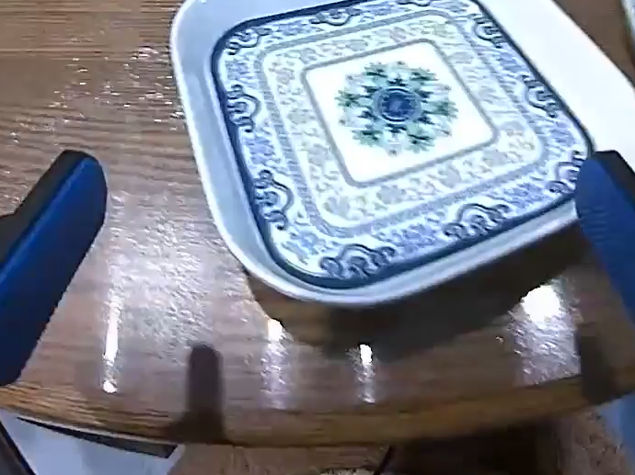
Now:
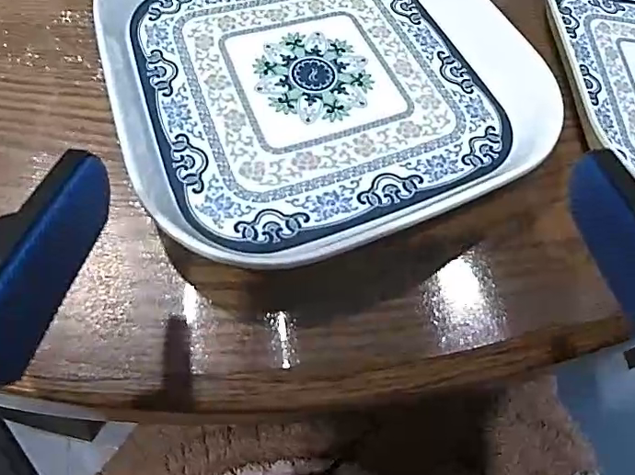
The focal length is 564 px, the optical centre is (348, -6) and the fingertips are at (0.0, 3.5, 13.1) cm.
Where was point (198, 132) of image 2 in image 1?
[282, 167]
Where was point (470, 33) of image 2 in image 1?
[552, 55]
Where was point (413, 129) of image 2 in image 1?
[499, 157]
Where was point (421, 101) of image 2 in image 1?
[506, 128]
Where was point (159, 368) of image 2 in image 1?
[242, 404]
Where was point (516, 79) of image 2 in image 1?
[599, 100]
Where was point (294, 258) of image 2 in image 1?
[377, 293]
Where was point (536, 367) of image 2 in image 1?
[618, 395]
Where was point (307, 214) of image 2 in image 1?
[393, 248]
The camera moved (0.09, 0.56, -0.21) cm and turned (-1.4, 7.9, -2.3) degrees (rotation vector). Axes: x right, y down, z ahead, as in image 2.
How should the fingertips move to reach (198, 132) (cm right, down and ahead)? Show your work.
Same point in image 1: (282, 167)
Lens distortion: small
Corrected for the turn = (282, 167) rotated by (1.4, -7.9, 2.3) degrees = (195, 152)
Disparity in y = 152 − 132 = 20 px
Pixels from centre = 152 − (-6) = 158 px
Depth = (focal length × move down − pixels from centre × move ahead) ÷ disparity = (564 × 0.56 − 158 × (-0.21)) ÷ 20 = (315.84 − (-33.18)) ÷ 20 = 349.02 ÷ 20 = 17.5 cm
Right of the camera ≈ -4.8 cm
Down from the camera ≈ 4.4 cm
Offset = (right, down, depth) − fingertips = (-4.8, 4.4, 17.5) − (0.0, 3.5, 13.1) = (-4.8, 0.9, 4.4) cm
Would closing now pinch that exact spot? no
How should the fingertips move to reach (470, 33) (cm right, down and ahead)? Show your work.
Same point in image 1: (552, 55)
Lens distortion: too large to triangulate
Depth by eye ≈ 21.3 cm
Right of the camera = (x − centre x) × depth ÷ focal length = (470 − 348) × 21.3 ÷ 564 = 4.6 cm
Down from the camera = (y − centre y) × depth ÷ focal length = (33 − (-6)) × 21.3 ÷ 564 = 1.5 cm
Offset = (right, down, depth) − fingertips = (4.6, 1.5, 21.3) − (0.0, 3.5, 13.1) = (4.6, -2.0, 8.2) cm
Would closing now pinch that exact spot? no
